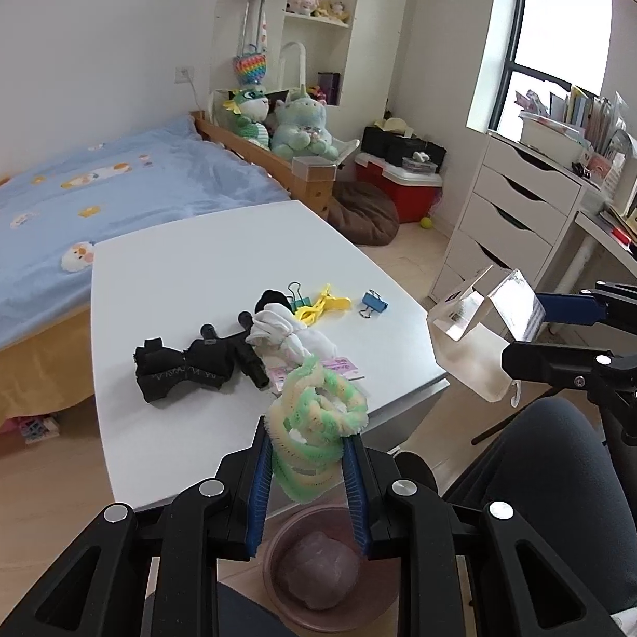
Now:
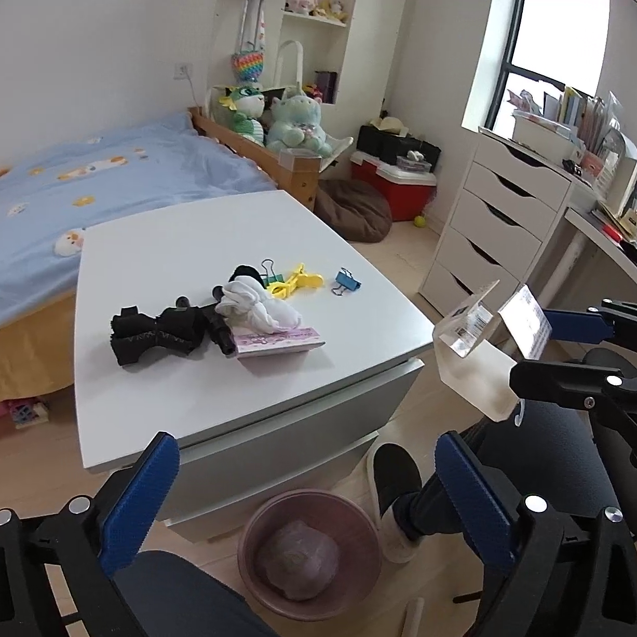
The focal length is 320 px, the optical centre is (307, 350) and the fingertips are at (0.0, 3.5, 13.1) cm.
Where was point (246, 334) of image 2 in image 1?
[279, 366]
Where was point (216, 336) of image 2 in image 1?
[248, 369]
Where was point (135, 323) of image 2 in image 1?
[163, 359]
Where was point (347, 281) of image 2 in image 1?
[374, 302]
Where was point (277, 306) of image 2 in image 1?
[312, 337]
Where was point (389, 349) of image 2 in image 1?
[420, 373]
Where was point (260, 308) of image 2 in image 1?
[295, 341]
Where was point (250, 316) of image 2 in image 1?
[284, 348]
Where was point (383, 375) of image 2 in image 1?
[413, 397]
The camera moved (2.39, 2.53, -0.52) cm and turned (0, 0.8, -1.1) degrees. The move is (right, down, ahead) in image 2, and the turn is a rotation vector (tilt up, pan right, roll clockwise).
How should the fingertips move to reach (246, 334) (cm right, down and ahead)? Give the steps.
Match in image 1: (279, 366)
Lens distortion: small
Without the rotation = (279, 366) rotated by (0, -0.8, 1.1) degrees = (274, 365)
Shift in y = 365 - 334 = 31 px
Pixels from centre = 365 - 350 = 15 px
Depth = (focal length * move down - pixels from centre * move ahead) / shift = (320 * 2.53 - 15 * (-0.52)) / 31 = (809.6 - (-7.8)) / 31 = 817.4 / 31 = 26.4 cm
Right of the camera = (x - centre x) * depth / focal length = (246 - 307) * 26.4 / 320 = -5.0 cm
Down from the camera = (y - centre y) * depth / focal length = (334 - 350) * 26.4 / 320 = -1.3 cm
From the fingertips = (right, down, depth) - fingertips = (-5.0, -1.3, 26.4) - (0.0, 3.5, 13.1) = (-5.0, -4.8, 13.3) cm
Between the fingers? no
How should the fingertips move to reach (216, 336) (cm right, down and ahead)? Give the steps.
Match in image 1: (248, 369)
Lens distortion: small
Without the rotation = (248, 369) rotated by (0, -0.8, 1.1) degrees = (243, 368)
Shift in y = 368 - 336 = 32 px
Pixels from centre = 368 - 350 = 18 px
Depth = (focal length * move down - pixels from centre * move ahead) / shift = (320 * 2.53 - 18 * (-0.52)) / 32 = (809.6 - (-9.36)) / 32 = 818.96 / 32 = 25.6 cm
Right of the camera: about -7.5 cm
Down from the camera: about -1.1 cm
From the fingertips = (right, down, depth) - fingertips = (-7.5, -1.1, 25.6) - (0.0, 3.5, 13.1) = (-7.5, -4.6, 12.5) cm
Between the fingers? no
